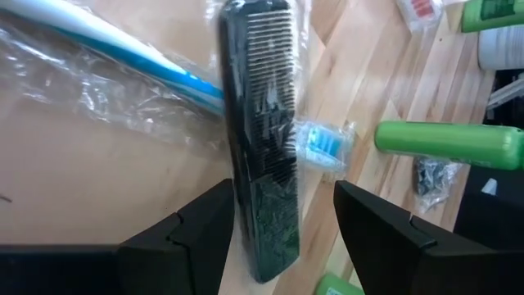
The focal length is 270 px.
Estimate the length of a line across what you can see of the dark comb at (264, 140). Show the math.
Actual span ~ 2.5 cm
Edges: (229, 142), (294, 139)
Apparent span = sqrt((294 - 229)**2 + (142 - 139)**2) = 65 px
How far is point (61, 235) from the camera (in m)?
0.07
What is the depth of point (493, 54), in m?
0.38
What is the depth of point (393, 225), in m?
0.07
